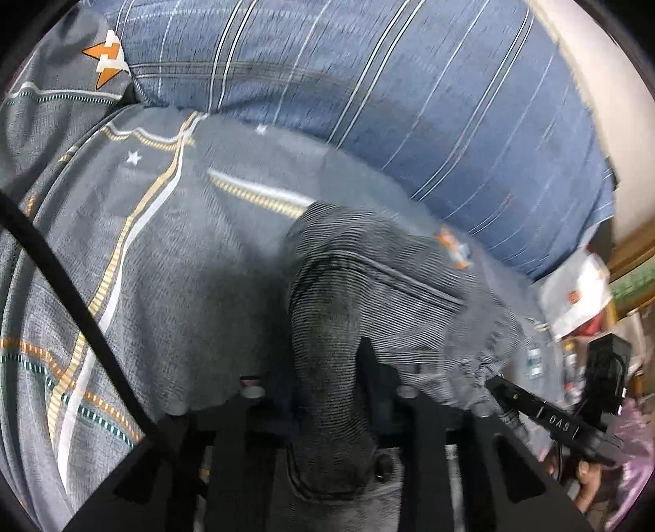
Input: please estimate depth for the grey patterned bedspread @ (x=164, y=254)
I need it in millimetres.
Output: 130 mm
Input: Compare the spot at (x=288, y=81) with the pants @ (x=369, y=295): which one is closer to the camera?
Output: the pants @ (x=369, y=295)
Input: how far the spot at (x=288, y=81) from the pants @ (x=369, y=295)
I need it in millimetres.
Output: 254 mm
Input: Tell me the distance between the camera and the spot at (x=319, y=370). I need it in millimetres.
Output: 98 mm
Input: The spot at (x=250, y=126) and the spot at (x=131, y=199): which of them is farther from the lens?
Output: the spot at (x=250, y=126)
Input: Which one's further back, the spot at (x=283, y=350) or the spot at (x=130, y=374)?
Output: the spot at (x=283, y=350)
